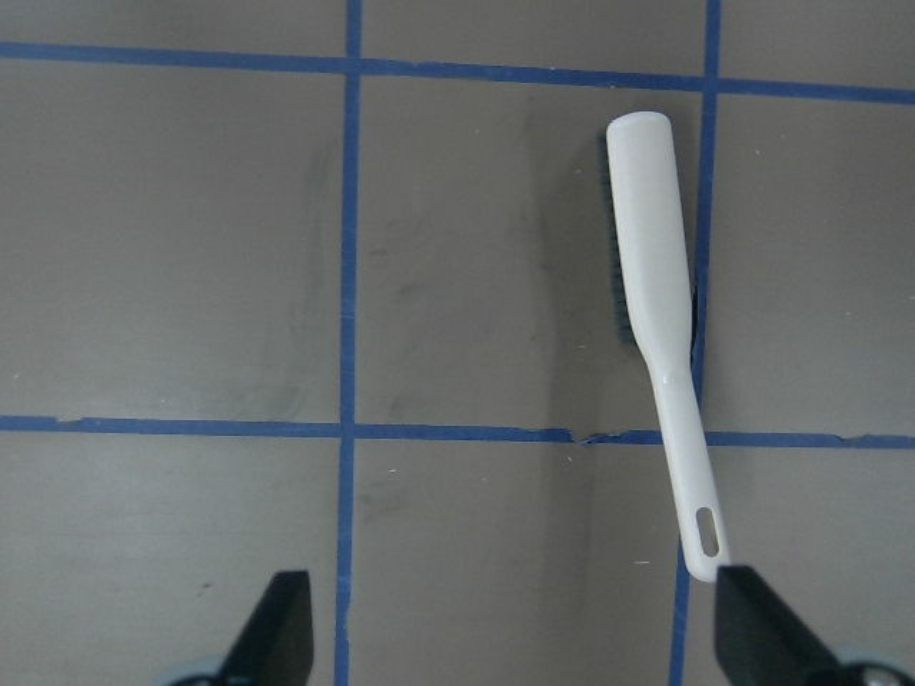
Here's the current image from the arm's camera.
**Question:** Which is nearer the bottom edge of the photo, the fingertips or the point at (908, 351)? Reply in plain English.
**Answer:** The fingertips are closer to the bottom edge than the point at (908, 351).

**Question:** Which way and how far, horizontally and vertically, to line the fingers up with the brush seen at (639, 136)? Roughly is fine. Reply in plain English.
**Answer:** To face the brush head-on, the hand should translate 9 centimeters right and 16 centimeters up.

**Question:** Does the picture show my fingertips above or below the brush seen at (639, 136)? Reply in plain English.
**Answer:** The fingertips appear below the brush seen at (639, 136) in the picture.

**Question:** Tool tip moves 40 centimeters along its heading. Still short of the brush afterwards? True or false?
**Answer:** false

